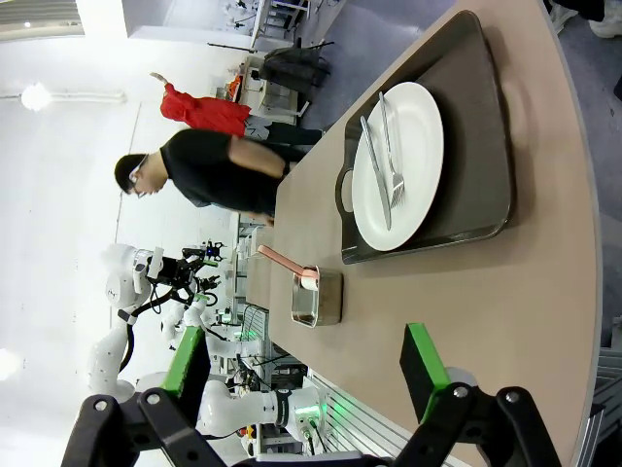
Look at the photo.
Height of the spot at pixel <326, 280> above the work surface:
4.3 cm
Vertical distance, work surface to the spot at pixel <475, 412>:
20.4 cm
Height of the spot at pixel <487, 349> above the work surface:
0.0 cm
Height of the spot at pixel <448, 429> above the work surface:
22.0 cm
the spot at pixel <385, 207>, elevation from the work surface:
1.9 cm
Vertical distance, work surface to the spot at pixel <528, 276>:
0.0 cm
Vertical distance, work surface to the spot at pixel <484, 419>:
20.1 cm
